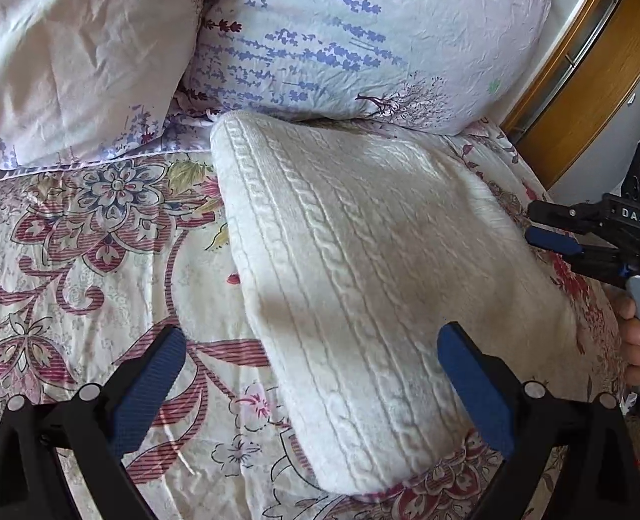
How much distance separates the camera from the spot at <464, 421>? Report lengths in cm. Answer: roughly 11.3 centimetres
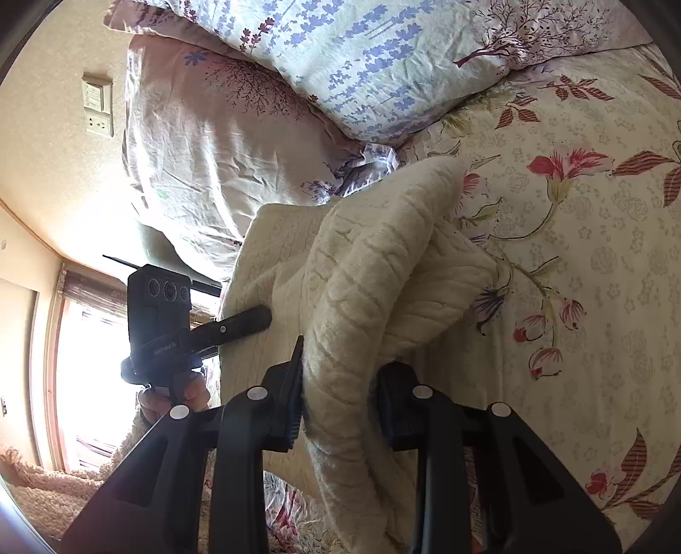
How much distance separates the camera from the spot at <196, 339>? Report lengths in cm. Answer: roughly 15.9 centimetres
